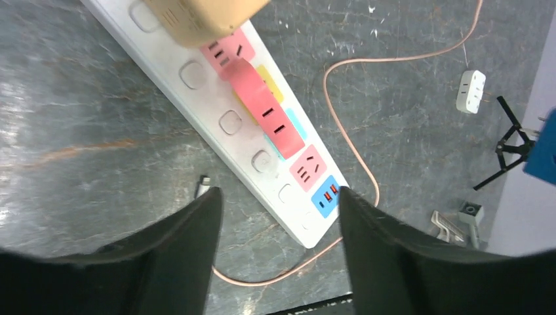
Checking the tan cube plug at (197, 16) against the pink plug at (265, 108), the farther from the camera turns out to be the pink plug.
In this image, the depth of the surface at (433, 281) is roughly 0.057 metres.
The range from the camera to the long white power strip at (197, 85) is 0.189 metres.
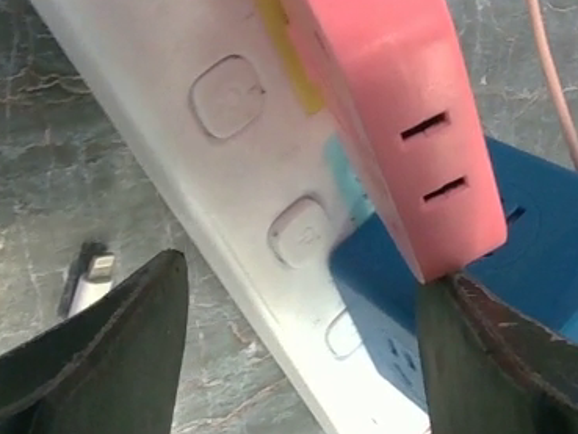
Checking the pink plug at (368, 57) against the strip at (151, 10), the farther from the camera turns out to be the strip.
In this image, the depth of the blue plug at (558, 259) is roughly 0.150 metres.
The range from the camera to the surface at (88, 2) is 0.114 metres.
